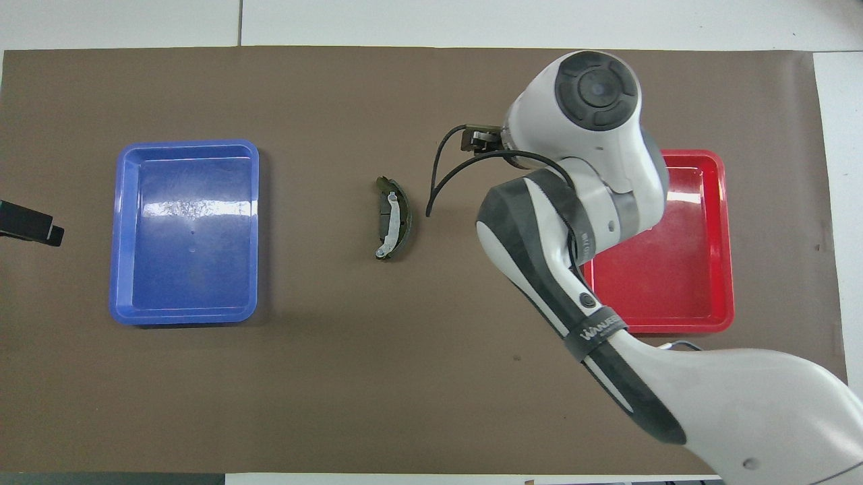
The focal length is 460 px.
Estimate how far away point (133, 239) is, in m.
0.849
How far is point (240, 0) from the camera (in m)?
0.918
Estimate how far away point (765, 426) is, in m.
0.313
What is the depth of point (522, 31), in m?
0.911
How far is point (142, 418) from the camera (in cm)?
81.6
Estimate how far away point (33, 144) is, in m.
0.884
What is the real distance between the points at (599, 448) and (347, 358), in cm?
47.4
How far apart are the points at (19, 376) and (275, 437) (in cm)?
47.5
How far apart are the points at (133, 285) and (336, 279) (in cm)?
36.9
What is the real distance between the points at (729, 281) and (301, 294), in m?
0.768
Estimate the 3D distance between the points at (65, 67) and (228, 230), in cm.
48.3
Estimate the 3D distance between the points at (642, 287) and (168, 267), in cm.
86.8
